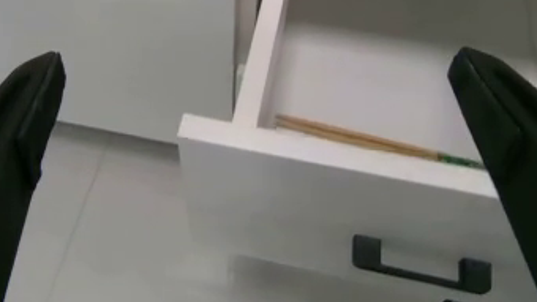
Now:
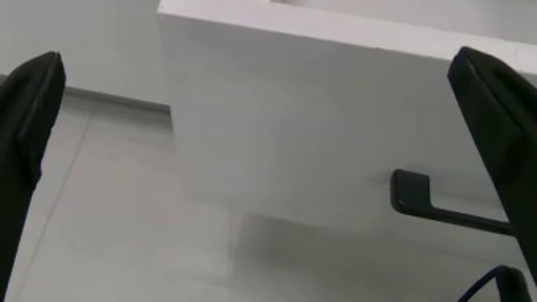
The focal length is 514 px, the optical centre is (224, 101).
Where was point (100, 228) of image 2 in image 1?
[114, 252]
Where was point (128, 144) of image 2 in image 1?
[138, 175]
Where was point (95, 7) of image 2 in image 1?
[118, 82]
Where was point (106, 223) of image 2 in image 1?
[120, 247]
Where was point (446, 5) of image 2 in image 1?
[411, 80]
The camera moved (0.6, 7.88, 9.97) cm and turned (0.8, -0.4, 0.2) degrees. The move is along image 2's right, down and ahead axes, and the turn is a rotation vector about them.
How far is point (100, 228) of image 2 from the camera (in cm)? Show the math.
Match in image 1: (114, 252)
Lens distortion: small
Without the rotation = (114, 252) rotated by (-0.8, 0.4, -0.2) degrees = (118, 260)
Shift in y = 260 − 228 = 32 px
Pixels from centre = 260 − 101 = 159 px
Depth = (focal length × move down − pixels from centre × move ahead) ÷ shift = (514 × 7.88 − 159 × 9.97) ÷ 32 = (4050.32 − 1585.23) ÷ 32 = 2465.09 ÷ 32 = 77.0 cm
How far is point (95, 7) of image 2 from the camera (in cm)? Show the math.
Match in image 1: (118, 82)
Lens distortion: small
Without the rotation = (118, 82) rotated by (-0.8, 0.4, -0.2) degrees = (122, 90)
Shift in y = 90 − 7 = 83 px
Pixels from centre = 90 − 101 = -11 px
Depth = (focal length × move down − pixels from centre × move ahead) ÷ shift = (514 × 7.88 − (-11) × 9.97) ÷ 83 = (4050.32 − (-109.67)) ÷ 83 = 4159.99 ÷ 83 = 50.1 cm
